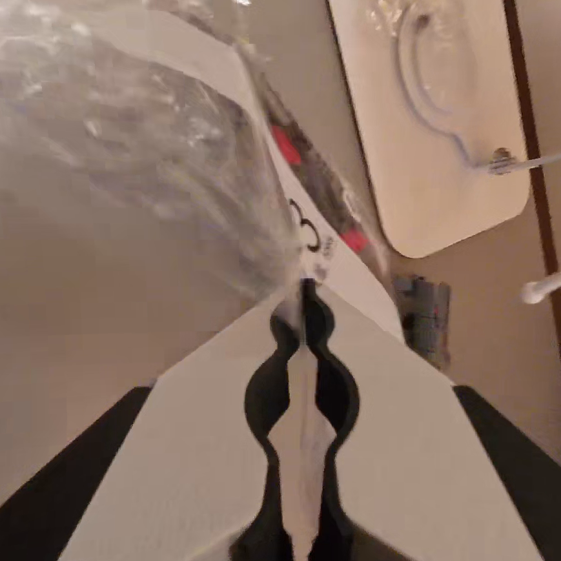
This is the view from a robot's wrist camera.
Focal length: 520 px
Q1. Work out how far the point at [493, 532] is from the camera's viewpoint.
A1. Roughly 0.065 meters.

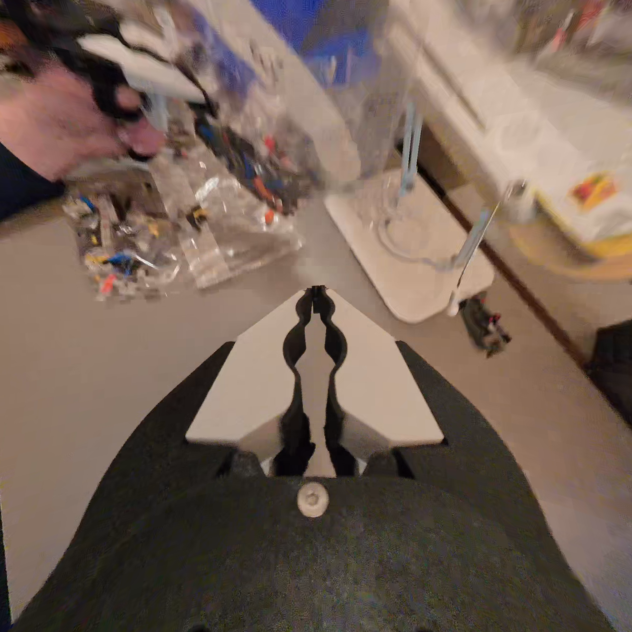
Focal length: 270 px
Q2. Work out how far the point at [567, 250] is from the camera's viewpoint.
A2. Roughly 0.169 meters.

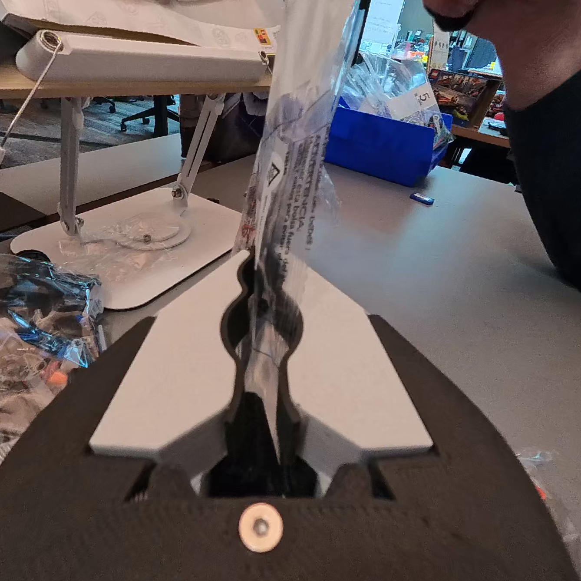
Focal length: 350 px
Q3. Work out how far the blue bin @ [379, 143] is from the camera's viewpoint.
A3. Roughly 0.628 meters.

